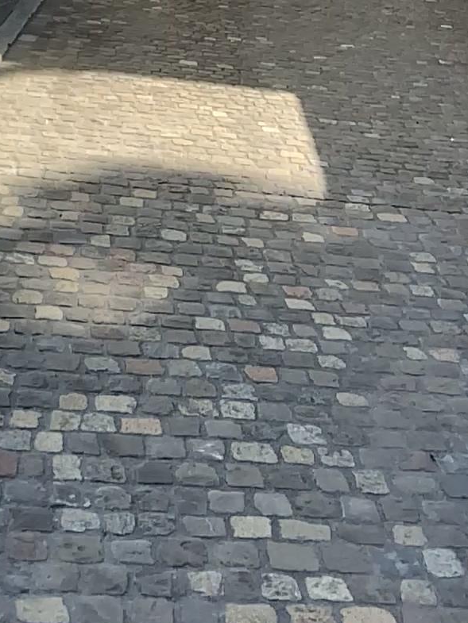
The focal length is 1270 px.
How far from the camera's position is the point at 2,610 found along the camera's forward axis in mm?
2457

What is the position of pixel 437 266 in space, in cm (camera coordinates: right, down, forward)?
(71, -16, 450)

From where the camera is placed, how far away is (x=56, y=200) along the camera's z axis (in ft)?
15.2

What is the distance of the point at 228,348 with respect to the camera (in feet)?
12.0

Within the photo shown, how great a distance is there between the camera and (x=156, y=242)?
4.38 metres

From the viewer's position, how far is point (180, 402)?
3.31 metres

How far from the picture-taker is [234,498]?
2929 millimetres

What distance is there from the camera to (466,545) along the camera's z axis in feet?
9.39

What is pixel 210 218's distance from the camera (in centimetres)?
466

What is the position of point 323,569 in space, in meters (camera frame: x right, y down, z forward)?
(0.19, 0.53, 2.72)

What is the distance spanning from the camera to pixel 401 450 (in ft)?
10.6
